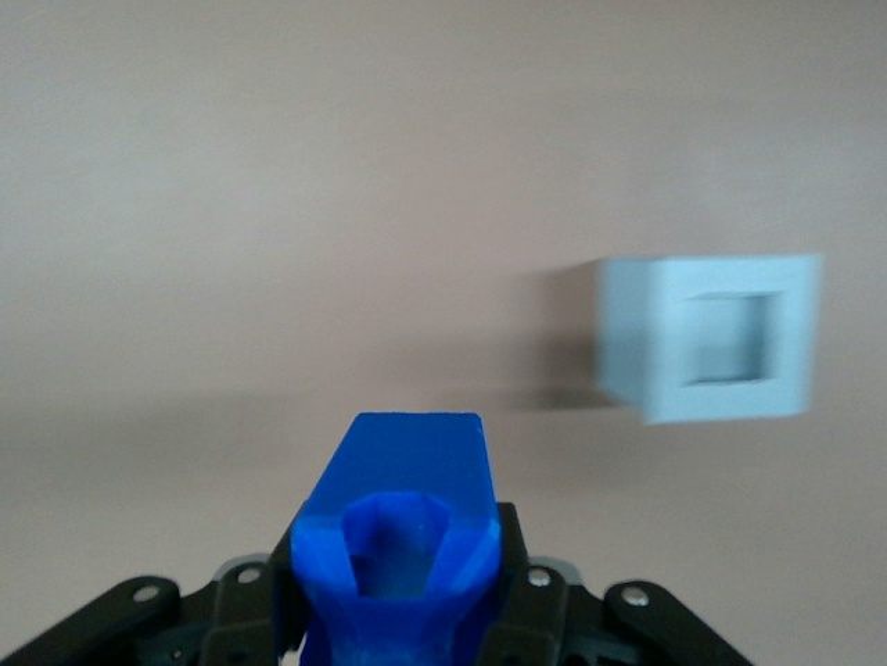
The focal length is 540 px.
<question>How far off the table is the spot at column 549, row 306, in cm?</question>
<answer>Its height is 0.0 cm.</answer>
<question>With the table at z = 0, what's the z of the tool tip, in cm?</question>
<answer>The drop is 20.6 cm.</answer>
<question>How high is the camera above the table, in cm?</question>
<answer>It's 35.1 cm up.</answer>
